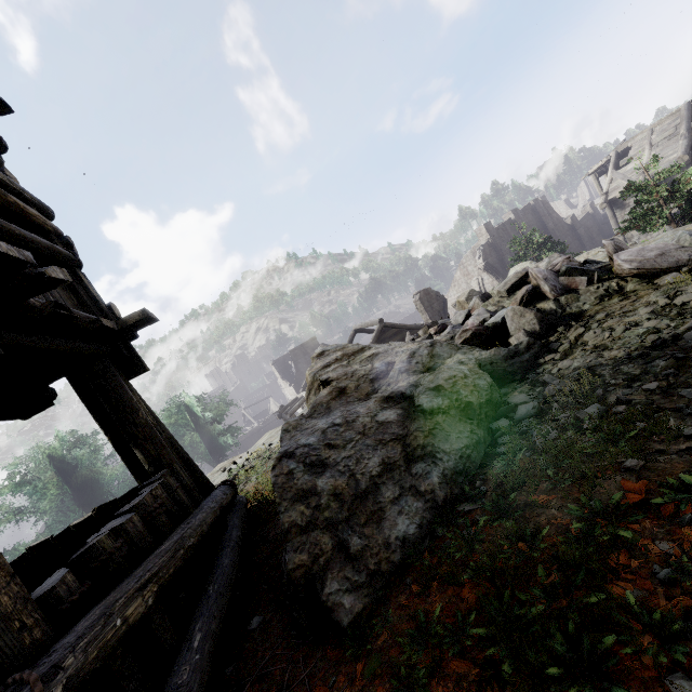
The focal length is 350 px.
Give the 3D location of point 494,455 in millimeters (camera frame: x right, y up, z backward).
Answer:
(1208, -891, -2811)

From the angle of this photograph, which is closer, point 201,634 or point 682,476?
point 682,476

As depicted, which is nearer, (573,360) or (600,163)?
(573,360)

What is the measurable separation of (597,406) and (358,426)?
191cm

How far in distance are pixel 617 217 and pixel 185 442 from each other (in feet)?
135

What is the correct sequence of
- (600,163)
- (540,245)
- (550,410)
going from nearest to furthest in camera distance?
(550,410), (540,245), (600,163)

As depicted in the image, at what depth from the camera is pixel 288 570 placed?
2225 millimetres

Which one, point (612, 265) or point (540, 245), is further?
point (540, 245)

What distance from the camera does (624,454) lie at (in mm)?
2086

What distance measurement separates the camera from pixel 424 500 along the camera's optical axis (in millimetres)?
2529

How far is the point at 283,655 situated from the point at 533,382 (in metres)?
3.22

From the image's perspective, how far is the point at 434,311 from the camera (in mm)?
29031

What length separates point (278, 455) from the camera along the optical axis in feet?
9.74

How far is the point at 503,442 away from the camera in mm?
2867

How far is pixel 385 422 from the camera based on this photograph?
3.28m

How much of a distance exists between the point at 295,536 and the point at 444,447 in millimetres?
1345

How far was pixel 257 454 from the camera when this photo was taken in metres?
7.87

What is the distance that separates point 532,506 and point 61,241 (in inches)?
223

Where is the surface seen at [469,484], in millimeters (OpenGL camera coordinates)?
(938, -1053, -2621)

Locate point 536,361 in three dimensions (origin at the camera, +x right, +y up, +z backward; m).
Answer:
(2.25, -0.18, -4.07)

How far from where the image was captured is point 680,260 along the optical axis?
14.5 ft

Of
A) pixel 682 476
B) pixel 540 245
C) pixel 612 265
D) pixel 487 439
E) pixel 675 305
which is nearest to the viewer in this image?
pixel 682 476

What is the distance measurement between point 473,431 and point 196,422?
34.2 meters
